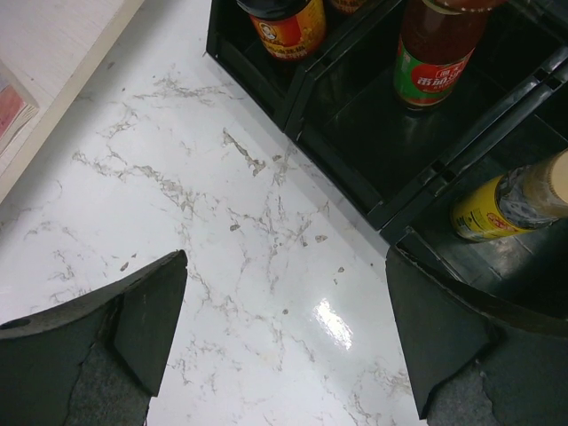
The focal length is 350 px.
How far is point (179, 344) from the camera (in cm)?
33.8
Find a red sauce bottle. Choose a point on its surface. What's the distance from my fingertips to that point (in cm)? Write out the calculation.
Where the fingertips would meet: at (285, 257), depth ~ 14.9 cm
Red sauce bottle: at (438, 39), depth ~ 22.1 cm
Forward = object depth - fingertip depth = 22.1 - 14.9 = 7.2 cm
Right of the fingertips ~ 9.8 cm
Down from the fingertips ~ -13.1 cm
Straight-line distance = sqrt(forward**2 + right**2 + down**2) = sqrt(7.2**2 + 9.8**2 + (-13.1)**2) = 17.9 cm
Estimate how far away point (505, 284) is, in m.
0.282
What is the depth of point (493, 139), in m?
0.226
